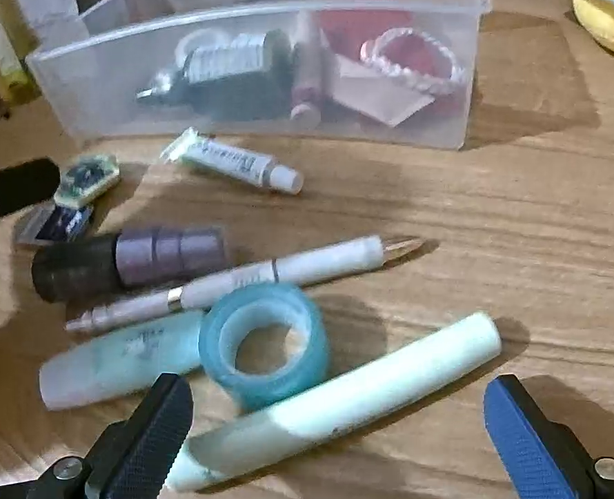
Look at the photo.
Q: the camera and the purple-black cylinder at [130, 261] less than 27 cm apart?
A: Yes.
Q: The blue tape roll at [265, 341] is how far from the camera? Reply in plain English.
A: 14.4 cm or so.
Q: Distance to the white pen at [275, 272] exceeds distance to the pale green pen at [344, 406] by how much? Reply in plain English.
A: I'd say 3.9 cm.
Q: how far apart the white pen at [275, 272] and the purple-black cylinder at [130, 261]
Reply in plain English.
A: Best guess: 5.7 cm.
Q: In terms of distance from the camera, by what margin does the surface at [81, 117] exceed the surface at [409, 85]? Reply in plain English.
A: Around 7.5 cm, I think.
